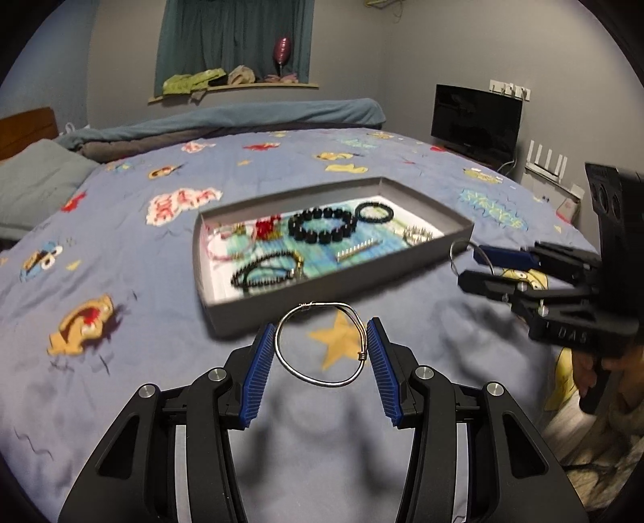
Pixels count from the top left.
**What depth would a depth sensor at the camera report for the point at (426, 308), in cm?**
Roughly 20.7 cm

**What is the depth value of the point at (367, 298), in cm?**
Roughly 21.3 cm

**depth of the point at (150, 272)
Use cm.**
Roughly 23.5 cm

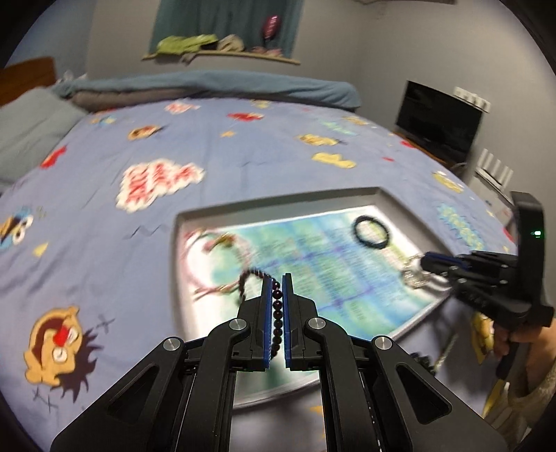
**What depth would a depth sensor at the camera report for the point at (116, 345), in cm?**
Roughly 12.0 cm

**What is the depth value of the point at (251, 328), in cm?**
Roughly 7.5 cm

**depth of the point at (227, 253)
Use cm.**
Roughly 21.9 cm

